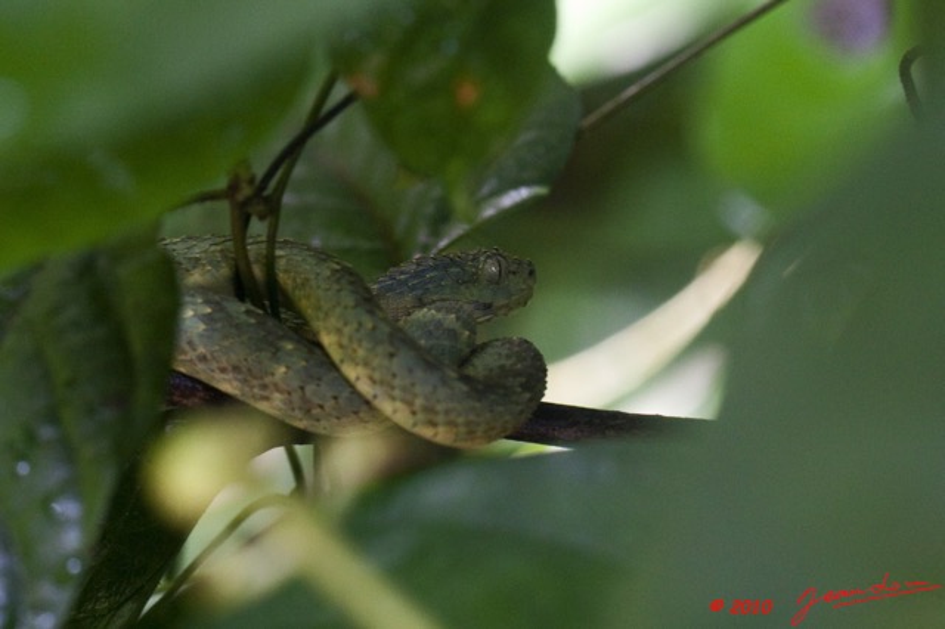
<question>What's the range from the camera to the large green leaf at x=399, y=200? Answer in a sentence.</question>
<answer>That's 432 millimetres.</answer>
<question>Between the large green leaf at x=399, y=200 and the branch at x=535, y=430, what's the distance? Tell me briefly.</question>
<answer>Estimated: 101 millimetres.</answer>
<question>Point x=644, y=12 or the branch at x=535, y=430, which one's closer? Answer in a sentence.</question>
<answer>That would be the branch at x=535, y=430.</answer>
